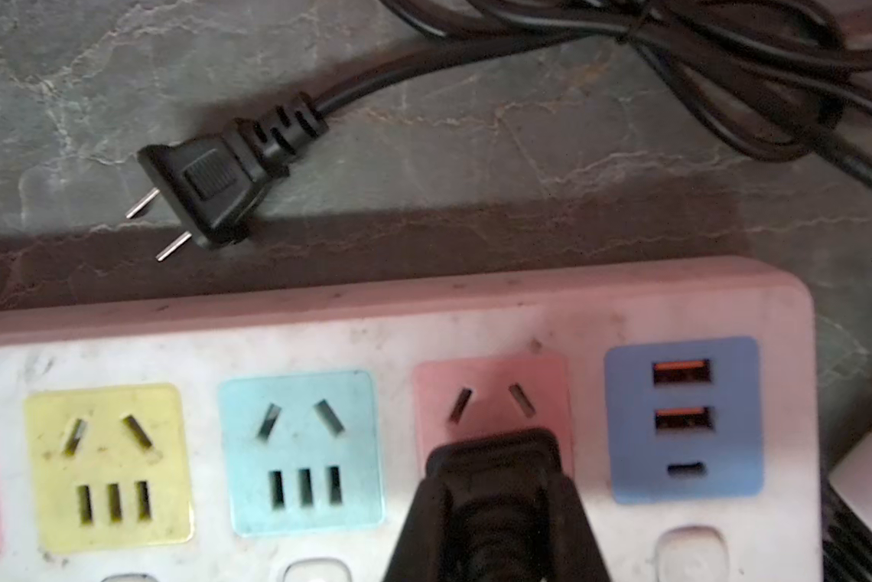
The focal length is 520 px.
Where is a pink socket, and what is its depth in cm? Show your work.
Pixel: (494, 397)
Edge pixels: (415, 416), (569, 409)
Span in pixels = sqrt((569 - 415)^2 + (416 - 409)^2) = 154 px
Physical span: about 3.4 cm
Depth = focal length * physical span / span in pixels = 520 * 3.4 / 154 = 11.5 cm
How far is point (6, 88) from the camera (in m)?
0.137
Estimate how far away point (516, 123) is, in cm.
13.9
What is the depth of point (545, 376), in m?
0.113
